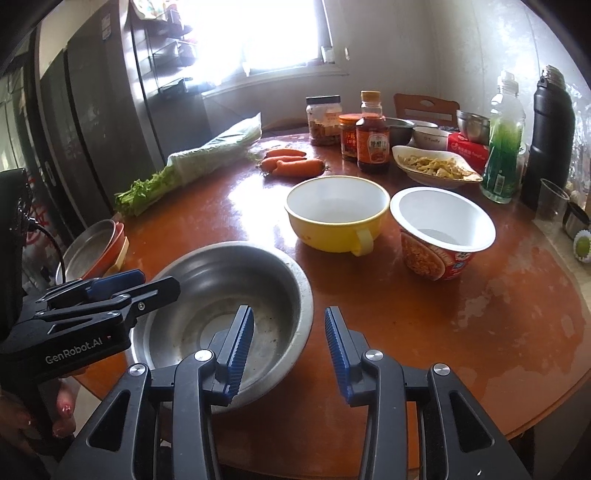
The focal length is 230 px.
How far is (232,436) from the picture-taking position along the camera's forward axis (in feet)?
0.370

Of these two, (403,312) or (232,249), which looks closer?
(403,312)

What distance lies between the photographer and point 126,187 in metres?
0.905

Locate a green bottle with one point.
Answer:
[502, 147]

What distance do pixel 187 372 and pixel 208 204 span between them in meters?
0.352

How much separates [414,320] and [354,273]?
73 mm

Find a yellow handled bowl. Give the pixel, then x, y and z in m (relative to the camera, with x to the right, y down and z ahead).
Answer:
(338, 214), at (0.058, -0.047, 0.276)

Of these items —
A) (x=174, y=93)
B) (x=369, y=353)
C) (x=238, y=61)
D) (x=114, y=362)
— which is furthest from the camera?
(x=238, y=61)

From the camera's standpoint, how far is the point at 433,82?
3.078 ft

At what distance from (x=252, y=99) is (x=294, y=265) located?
1.421 m

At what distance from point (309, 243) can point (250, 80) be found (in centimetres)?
139.2

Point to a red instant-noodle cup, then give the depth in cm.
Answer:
(441, 232), 22.1 cm

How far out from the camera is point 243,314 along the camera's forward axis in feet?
0.362

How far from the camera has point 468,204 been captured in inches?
7.19

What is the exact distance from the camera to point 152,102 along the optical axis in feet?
2.393

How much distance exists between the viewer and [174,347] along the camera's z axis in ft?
0.532

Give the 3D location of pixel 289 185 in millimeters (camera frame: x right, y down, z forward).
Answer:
(-3, -116, 384)

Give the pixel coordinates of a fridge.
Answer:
[92, 129]

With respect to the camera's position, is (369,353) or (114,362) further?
(114,362)

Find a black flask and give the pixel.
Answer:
(550, 140)

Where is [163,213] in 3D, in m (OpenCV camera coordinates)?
(-0.248, -0.075, 0.386)

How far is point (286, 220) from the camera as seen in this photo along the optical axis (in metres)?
0.298

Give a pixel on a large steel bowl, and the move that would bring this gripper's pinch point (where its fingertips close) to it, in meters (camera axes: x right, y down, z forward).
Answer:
(221, 295), offset (-0.064, 0.003, 0.069)
